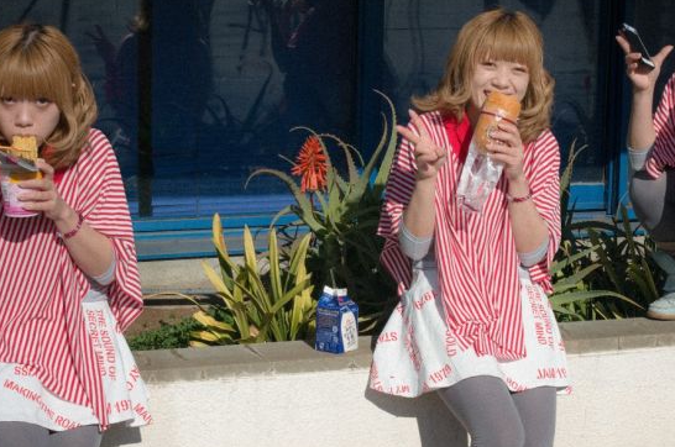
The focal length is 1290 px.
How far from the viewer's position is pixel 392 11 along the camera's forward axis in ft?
20.9

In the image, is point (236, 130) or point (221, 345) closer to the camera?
point (221, 345)

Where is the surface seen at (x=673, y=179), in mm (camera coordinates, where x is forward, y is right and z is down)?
(4198, 1096, -143)

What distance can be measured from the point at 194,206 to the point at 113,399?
2.92 meters

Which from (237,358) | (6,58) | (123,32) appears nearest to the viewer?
(6,58)

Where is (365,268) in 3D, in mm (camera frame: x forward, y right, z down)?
(4357, 94, 152)

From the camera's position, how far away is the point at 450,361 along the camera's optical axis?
3529 millimetres

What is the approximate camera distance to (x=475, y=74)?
11.8 ft

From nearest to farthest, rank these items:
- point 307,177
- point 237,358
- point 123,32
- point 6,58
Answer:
point 6,58, point 237,358, point 307,177, point 123,32

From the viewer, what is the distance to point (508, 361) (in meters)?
3.57

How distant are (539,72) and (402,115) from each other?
2.82 m

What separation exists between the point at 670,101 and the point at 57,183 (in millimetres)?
2035

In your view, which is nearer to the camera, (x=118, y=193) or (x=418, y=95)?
(x=118, y=193)

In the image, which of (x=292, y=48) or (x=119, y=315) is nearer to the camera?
(x=119, y=315)

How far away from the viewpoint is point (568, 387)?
12.1 ft

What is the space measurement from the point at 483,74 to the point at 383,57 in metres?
2.86

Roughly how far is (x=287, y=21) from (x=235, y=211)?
3.11 ft

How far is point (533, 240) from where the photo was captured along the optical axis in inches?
141

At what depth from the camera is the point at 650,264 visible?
4.61m

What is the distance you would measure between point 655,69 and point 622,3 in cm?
299

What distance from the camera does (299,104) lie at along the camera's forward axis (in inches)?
248

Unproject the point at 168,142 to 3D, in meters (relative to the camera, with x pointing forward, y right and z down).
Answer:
(6.13, -0.80, -0.38)

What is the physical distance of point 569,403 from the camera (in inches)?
157
